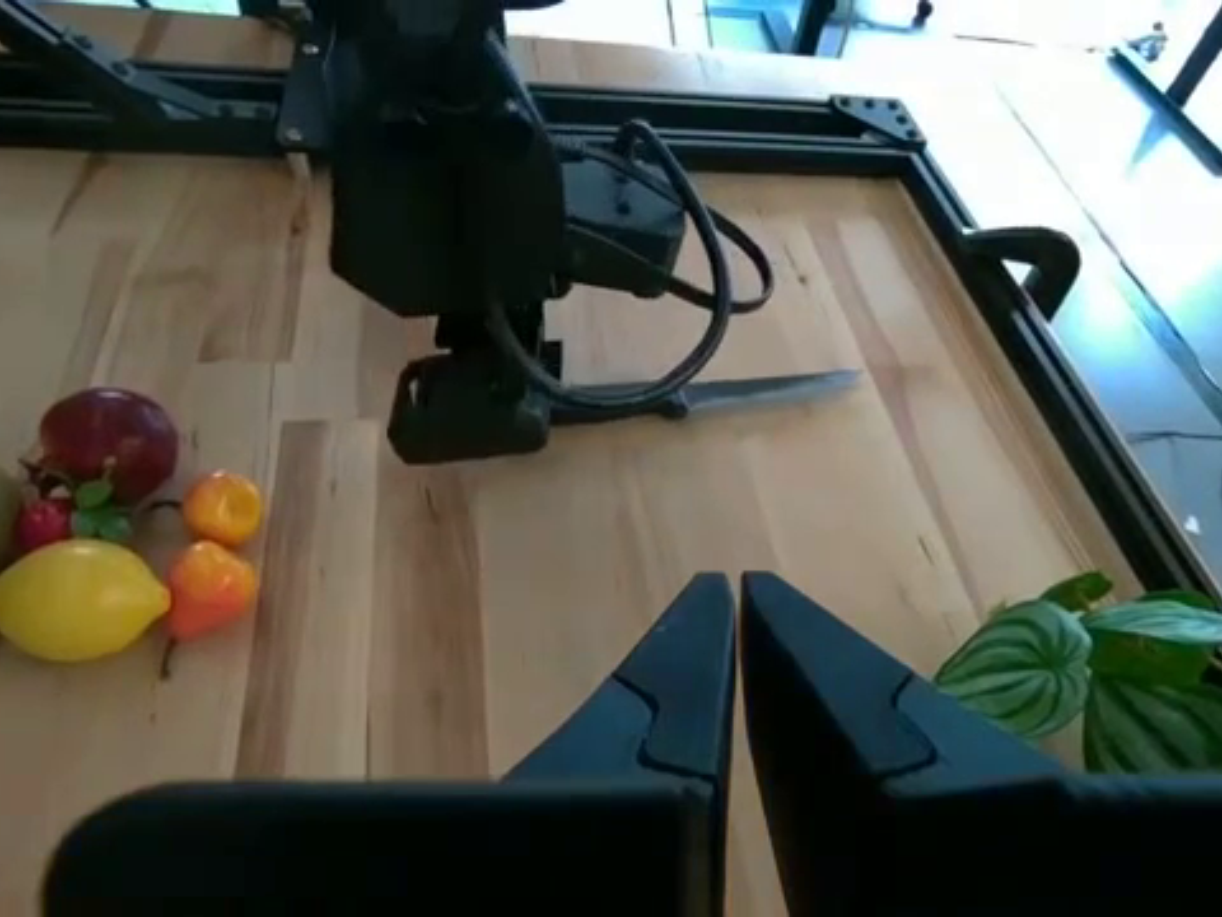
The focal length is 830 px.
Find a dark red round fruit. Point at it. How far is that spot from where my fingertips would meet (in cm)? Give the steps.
Where the fingertips would meet: at (747, 597), depth: about 10.9 cm
Dark red round fruit: at (105, 429), depth: about 32.3 cm
Forward = object depth - fingertip depth = 32.3 - 10.9 = 21.4 cm
Right of the fingertips: about -23.3 cm
Down from the fingertips: about -3.0 cm
Distance = sqrt(forward^2 + right^2 + down^2) = sqrt(21.4^2 + (-23.3)^2 + (-3.0)^2) = 31.8 cm
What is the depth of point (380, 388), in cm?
40.9
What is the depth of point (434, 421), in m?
0.294
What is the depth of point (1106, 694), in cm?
28.4
